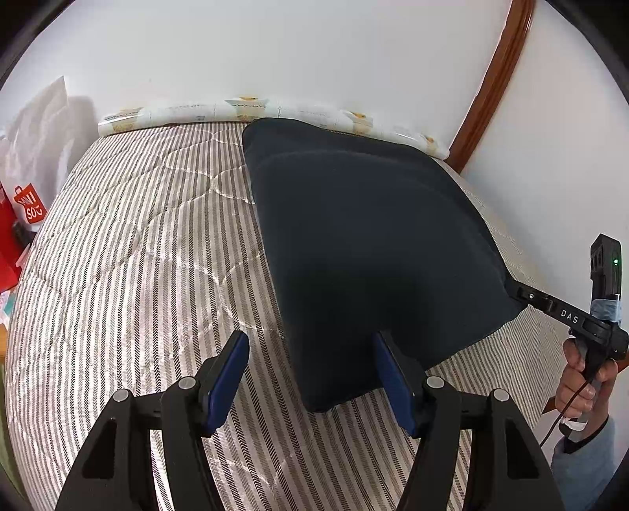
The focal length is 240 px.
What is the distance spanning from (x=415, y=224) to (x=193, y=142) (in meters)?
0.330

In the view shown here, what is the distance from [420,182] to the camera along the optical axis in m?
0.232

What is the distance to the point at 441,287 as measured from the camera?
150 millimetres

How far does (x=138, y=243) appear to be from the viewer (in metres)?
0.177

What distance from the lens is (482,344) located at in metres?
0.203

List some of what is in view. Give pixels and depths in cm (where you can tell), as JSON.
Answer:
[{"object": "brown wooden post", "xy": [491, 83]}, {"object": "striped quilted mattress", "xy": [130, 244], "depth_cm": 17.4}, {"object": "dark navy garment", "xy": [366, 244], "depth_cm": 15.8}, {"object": "rolled patterned cover", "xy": [244, 108], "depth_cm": 35.2}]

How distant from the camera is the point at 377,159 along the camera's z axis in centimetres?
24.1

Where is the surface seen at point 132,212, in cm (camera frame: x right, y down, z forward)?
(-18.5, -6.0, 19.5)

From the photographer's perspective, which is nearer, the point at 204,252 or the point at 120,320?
the point at 120,320

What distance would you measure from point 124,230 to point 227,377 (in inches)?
7.69

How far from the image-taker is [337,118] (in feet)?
1.399

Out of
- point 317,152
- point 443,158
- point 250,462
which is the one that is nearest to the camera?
point 250,462

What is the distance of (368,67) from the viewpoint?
0.370m

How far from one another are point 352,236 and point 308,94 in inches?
16.36

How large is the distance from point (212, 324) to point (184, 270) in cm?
5.3

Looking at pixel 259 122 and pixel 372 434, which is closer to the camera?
pixel 372 434

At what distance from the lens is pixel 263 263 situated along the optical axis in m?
0.199

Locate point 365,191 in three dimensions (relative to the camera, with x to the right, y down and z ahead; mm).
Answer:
(47, -68, 196)
